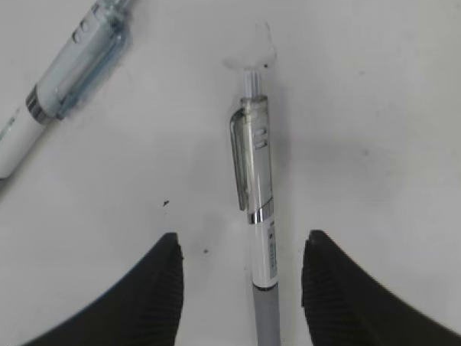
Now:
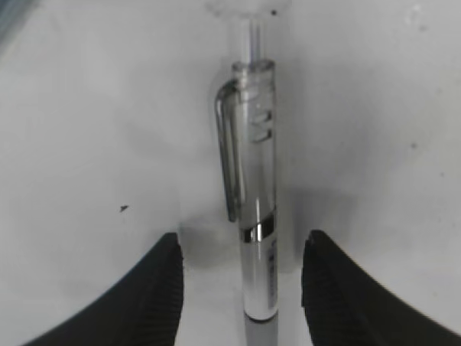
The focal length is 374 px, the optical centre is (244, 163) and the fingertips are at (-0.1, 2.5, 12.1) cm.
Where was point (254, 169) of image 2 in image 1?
[256, 168]
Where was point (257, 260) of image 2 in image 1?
[260, 237]
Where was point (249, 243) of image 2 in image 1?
[254, 223]
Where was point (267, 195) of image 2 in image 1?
[266, 187]
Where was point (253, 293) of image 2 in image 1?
[257, 266]
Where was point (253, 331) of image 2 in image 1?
[258, 298]
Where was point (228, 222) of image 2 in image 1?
[240, 211]
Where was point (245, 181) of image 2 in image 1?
[250, 178]
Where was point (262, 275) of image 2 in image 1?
[264, 250]
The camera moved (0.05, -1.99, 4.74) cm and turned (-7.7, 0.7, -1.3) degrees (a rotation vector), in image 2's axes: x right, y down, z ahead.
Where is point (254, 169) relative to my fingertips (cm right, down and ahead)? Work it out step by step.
Same point in image 1: (256, 168)
Lens distortion: small
Corrected for the turn = (256, 168) rotated by (7.7, -0.7, 1.3) degrees = (252, 118)
Parallax in y = 118 - 169 = -51 px
Pixels from centre = 118 - 163 = -45 px
Depth = (focal length × move down - pixels from centre × move ahead) / parallax = (374 × (-1.99) - (-45) × 4.74) / (-51) = (-744.26 - (-213.3)) / (-51) = -530.96 / (-51) = 10.4 cm
Right of the camera = (x - centre x) × depth / focal length = (254 - 244) × 10.4 / 374 = 0.3 cm
Down from the camera = (y - centre y) × depth / focal length = (169 - 163) × 10.4 / 374 = 0.2 cm
Offset = (right, down, depth) - fingertips = (0.3, 0.2, 10.4) - (-0.1, 2.5, 12.1) = (0.4, -2.3, -1.7) cm
Between the fingers? no
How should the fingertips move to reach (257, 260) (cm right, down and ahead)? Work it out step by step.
Same point in image 1: (260, 237)
Lens distortion: small
Corrected for the turn = (260, 237) rotated by (7.7, -0.7, 1.3) degrees = (254, 186)
Parallax in y = 186 - 260 = -74 px
Pixels from centre = 186 - 163 = 23 px
Depth = (focal length × move down - pixels from centre × move ahead) / parallax = (374 × (-1.99) - 23 × 4.74) / (-74) = (-744.26 - 109.02) / (-74) = -853.28 / (-74) = 11.5 cm
Right of the camera = (x - centre x) × depth / focal length = (257 - 244) × 11.5 / 374 = 0.4 cm
Down from the camera = (y - centre y) × depth / focal length = (260 - 163) × 11.5 / 374 = 3.0 cm
Offset = (right, down, depth) - fingertips = (0.4, 3.0, 11.5) - (-0.1, 2.5, 12.1) = (0.5, 0.5, -0.6) cm
Between the fingers? yes
